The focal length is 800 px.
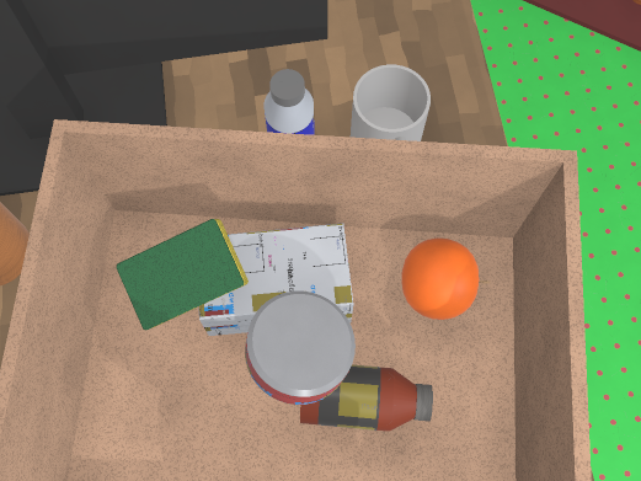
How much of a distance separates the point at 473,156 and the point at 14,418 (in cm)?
38.2

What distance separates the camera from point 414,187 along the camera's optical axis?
0.668 m

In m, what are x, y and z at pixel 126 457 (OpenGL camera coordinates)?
(-0.169, -0.188, -0.695)

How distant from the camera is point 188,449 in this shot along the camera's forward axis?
27.47 inches

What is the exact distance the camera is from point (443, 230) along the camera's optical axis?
0.758 m

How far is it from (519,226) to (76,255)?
0.391 m

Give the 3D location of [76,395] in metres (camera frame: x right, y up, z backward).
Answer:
(-0.213, -0.136, -0.697)

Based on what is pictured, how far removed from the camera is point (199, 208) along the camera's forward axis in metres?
0.750

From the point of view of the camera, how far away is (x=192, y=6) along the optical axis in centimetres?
67.2

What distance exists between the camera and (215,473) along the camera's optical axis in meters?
0.691

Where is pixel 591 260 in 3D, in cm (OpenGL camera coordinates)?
(53.2, -3.8, -162.3)

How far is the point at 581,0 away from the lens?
5.932 ft

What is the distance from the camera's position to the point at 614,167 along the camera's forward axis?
1689mm

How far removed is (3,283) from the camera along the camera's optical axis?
746 mm
